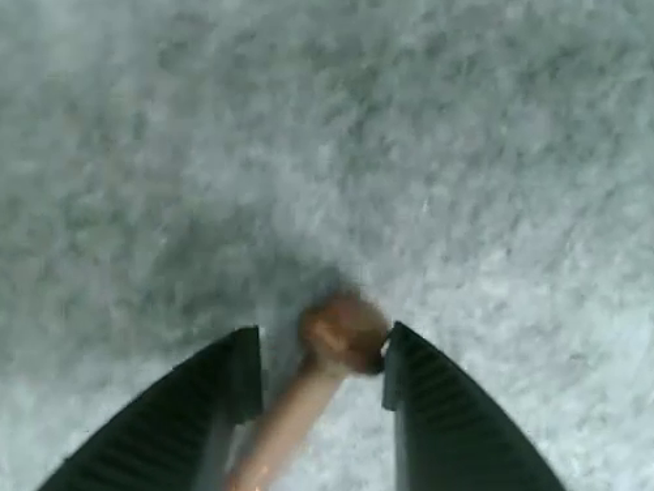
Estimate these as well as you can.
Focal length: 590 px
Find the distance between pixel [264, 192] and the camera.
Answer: ~11.6 cm.
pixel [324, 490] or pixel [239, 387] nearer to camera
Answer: Pixel [239, 387].
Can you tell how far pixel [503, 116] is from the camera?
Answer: ~12.3 cm.
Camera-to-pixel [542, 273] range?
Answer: ~14.0 cm.
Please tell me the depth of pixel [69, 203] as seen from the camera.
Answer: ~10.7 cm.
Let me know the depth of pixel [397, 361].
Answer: ~11.4 cm.
